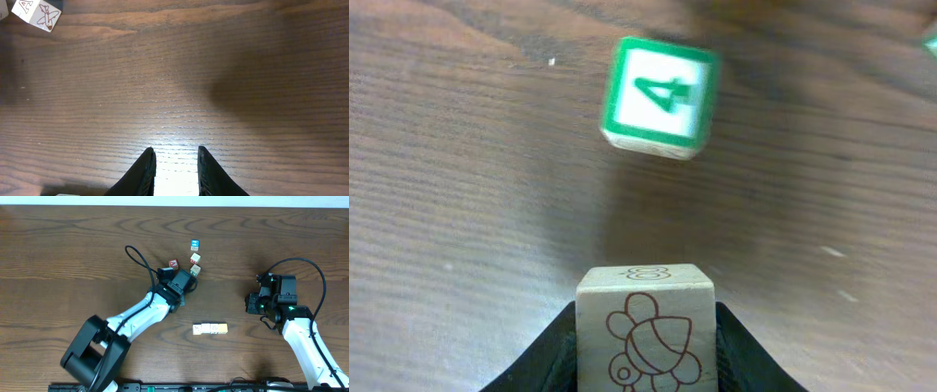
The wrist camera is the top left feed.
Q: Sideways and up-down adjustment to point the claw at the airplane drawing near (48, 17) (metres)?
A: Left 0.147 meters, up 0.071 meters.
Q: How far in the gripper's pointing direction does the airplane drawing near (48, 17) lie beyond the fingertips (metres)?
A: About 0.153 meters.
